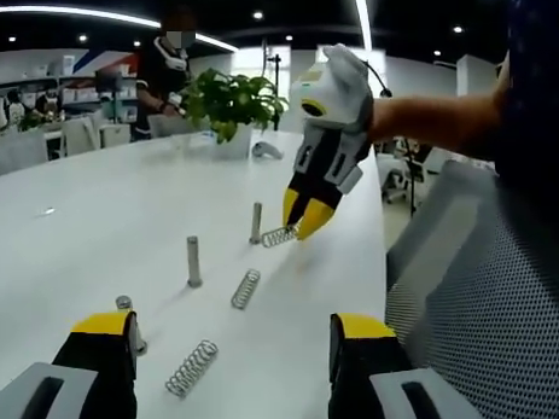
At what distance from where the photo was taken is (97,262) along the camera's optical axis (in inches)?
10.15

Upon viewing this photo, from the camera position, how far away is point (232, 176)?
669mm

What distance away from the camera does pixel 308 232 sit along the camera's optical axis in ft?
0.88

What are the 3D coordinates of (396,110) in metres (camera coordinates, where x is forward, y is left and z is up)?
(0.266, -0.144, 0.113)

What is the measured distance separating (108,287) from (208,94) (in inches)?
28.76

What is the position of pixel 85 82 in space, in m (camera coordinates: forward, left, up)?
(3.127, 3.351, 2.246)

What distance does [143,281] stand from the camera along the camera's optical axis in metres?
0.25

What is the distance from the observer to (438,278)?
23.3cm

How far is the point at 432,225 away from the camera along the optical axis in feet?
0.98

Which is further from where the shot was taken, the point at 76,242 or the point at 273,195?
the point at 273,195

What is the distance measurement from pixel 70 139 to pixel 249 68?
4206mm

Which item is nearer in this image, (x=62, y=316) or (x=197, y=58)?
(x=62, y=316)

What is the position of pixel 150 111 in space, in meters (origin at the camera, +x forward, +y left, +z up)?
(1.270, 0.737, 0.570)

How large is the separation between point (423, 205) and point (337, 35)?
16.563ft

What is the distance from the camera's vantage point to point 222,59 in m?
5.00

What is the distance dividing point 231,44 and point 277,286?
5.88 m

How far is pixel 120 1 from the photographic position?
2.37 metres

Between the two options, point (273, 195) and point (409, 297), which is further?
point (273, 195)

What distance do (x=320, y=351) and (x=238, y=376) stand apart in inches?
2.90

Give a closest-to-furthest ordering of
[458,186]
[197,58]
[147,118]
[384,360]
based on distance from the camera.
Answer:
[384,360] < [458,186] < [147,118] < [197,58]

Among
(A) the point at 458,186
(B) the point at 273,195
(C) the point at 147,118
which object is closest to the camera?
(A) the point at 458,186

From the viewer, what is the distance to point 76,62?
287.6cm

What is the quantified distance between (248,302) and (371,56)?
5.27m
